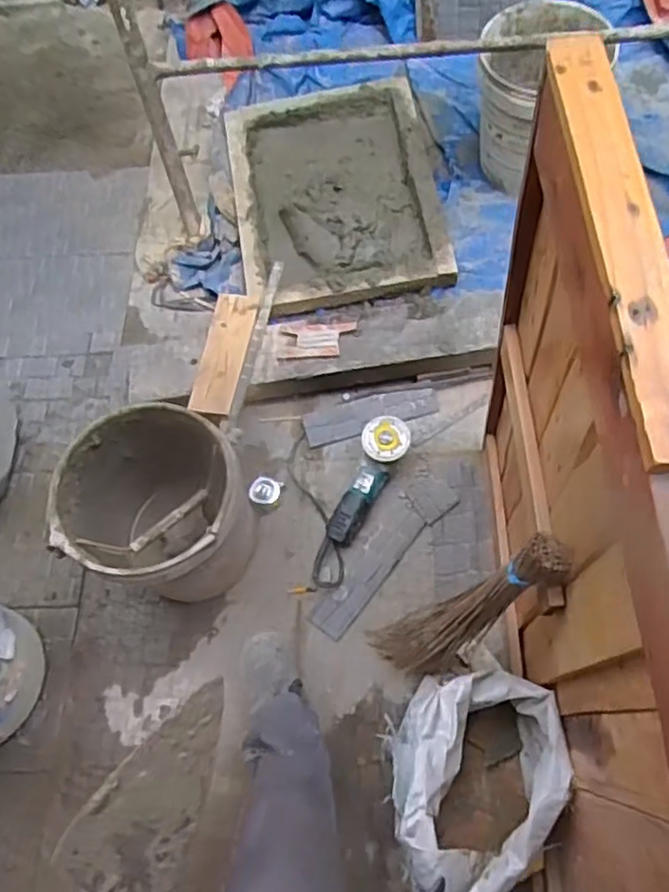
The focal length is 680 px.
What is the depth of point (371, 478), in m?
1.340
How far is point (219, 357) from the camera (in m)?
1.431
